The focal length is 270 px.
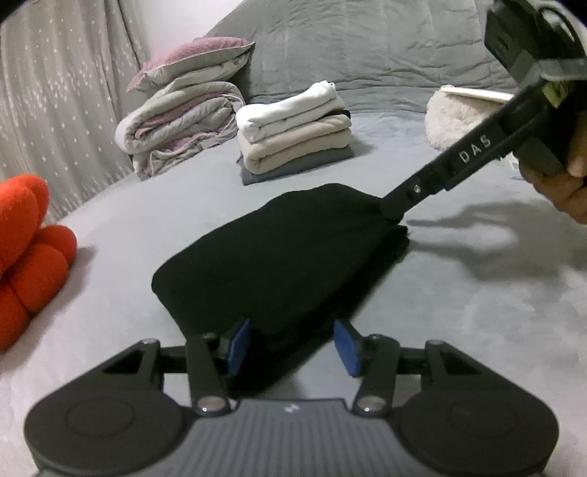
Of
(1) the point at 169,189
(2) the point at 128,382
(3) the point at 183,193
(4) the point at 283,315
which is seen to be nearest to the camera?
(2) the point at 128,382

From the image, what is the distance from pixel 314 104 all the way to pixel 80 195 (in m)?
2.239

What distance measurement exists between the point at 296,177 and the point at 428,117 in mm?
300

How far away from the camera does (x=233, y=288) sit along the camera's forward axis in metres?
0.196

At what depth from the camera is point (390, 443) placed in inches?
1.77

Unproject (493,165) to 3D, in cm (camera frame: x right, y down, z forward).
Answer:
(30.2, -13.9, 31.3)

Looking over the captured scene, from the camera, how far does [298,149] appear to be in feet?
1.438

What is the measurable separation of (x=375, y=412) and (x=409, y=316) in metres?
0.127

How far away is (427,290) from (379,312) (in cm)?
4.1

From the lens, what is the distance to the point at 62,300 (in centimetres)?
32.3

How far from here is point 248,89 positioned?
1.038 m

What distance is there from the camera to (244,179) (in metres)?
0.468

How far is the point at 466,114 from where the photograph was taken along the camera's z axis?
37.6 centimetres

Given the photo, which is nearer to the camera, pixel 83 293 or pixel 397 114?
pixel 83 293

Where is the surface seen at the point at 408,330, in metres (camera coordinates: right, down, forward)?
(0.075, 0.046, 0.160)

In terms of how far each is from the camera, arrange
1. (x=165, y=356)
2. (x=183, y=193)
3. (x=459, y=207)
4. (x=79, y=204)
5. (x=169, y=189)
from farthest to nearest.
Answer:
(x=79, y=204), (x=169, y=189), (x=183, y=193), (x=459, y=207), (x=165, y=356)

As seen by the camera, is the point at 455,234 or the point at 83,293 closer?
the point at 455,234

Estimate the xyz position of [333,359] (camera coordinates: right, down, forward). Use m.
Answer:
(0.026, 0.062, 0.159)

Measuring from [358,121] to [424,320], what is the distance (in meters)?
0.617

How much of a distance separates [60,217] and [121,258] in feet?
6.776

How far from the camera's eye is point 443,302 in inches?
6.64

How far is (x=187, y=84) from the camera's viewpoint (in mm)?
842

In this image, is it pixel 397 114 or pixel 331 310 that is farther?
pixel 397 114
